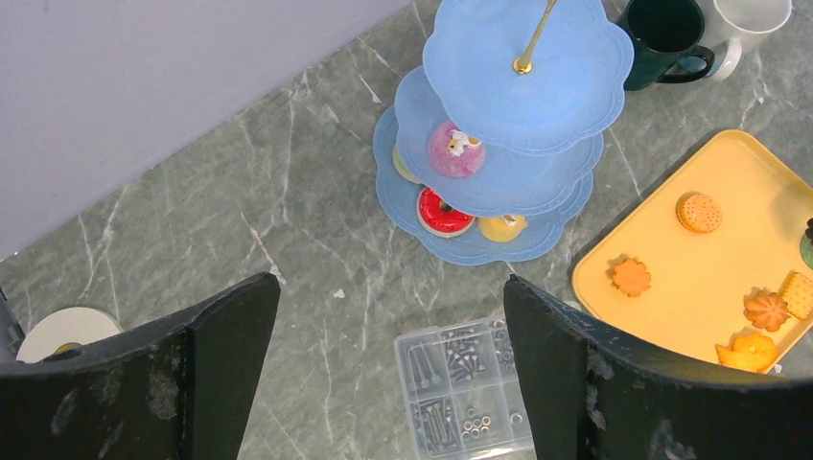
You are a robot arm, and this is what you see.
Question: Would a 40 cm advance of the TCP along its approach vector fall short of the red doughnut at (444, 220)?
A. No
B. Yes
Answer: A

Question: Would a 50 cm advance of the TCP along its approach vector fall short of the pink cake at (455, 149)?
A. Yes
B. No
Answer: B

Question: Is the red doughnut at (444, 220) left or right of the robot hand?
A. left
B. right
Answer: B

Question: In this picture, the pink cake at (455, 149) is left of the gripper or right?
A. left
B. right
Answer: B

